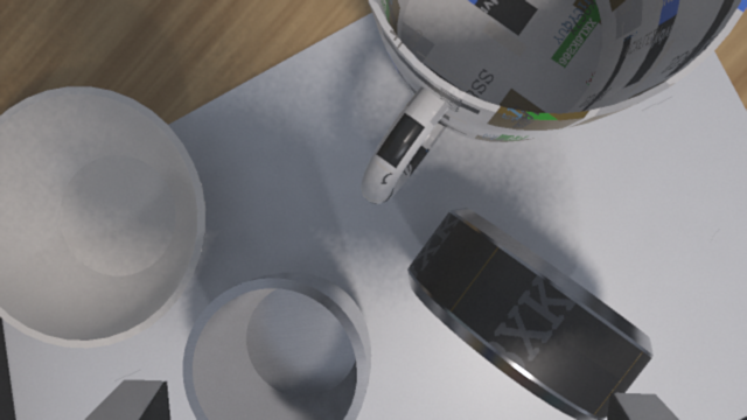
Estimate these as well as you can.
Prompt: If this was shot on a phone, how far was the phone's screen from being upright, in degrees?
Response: 85

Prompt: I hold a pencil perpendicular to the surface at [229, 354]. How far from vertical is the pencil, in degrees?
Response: 81

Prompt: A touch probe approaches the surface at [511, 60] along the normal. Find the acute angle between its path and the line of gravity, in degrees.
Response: 0

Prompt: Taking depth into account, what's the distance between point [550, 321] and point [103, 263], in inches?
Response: 7.8

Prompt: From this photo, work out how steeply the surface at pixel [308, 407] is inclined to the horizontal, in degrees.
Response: 79

